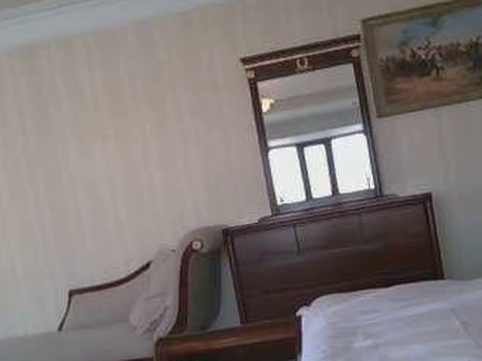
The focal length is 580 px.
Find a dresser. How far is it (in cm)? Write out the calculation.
Position in the image: (298, 257)
Edges: (233, 274), (437, 239)
Apparent size = √((437 - 233)² + (274 - 239)²) = 207 px
Real size ≈ 113.4 cm
Depth = focal length · real size / apparent size = 580 · 113.4 / 207 = 317.7 cm
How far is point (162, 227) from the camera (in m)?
3.760
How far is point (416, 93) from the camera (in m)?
3.537
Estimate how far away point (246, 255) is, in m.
3.240
